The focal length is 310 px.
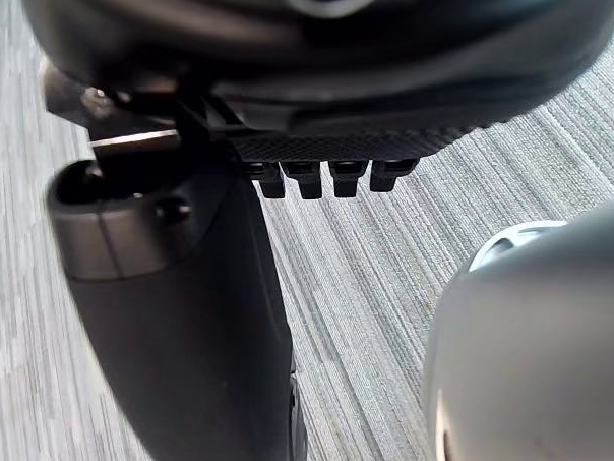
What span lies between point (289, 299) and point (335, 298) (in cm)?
10.2

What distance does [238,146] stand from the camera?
0.066 m

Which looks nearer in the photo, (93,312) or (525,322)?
(93,312)

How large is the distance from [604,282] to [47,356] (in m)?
1.215

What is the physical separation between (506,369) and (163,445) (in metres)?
0.135

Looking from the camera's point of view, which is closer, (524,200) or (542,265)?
(542,265)

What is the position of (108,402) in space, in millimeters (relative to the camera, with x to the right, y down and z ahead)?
(-502, 435, 769)

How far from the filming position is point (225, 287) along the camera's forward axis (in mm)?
51

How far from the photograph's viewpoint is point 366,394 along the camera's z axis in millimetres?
549

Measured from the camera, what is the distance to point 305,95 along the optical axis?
1.91 inches

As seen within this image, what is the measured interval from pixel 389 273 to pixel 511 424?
0.466 meters

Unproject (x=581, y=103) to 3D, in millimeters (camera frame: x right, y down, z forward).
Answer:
(466, -215, 508)

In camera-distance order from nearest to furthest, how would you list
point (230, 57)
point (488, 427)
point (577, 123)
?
1. point (230, 57)
2. point (488, 427)
3. point (577, 123)

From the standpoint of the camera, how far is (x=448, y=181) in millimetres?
565

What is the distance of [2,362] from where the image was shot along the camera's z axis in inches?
38.02

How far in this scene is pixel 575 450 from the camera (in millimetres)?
123

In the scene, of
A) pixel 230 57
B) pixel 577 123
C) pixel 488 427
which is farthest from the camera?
pixel 577 123

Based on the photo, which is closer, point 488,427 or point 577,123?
point 488,427

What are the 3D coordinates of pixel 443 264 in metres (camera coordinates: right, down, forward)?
(0.246, 0.061, 0.542)

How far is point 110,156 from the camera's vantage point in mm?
51

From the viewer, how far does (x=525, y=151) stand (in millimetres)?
528

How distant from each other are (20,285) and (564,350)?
1365 mm

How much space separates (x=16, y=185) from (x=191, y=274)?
1.499 metres
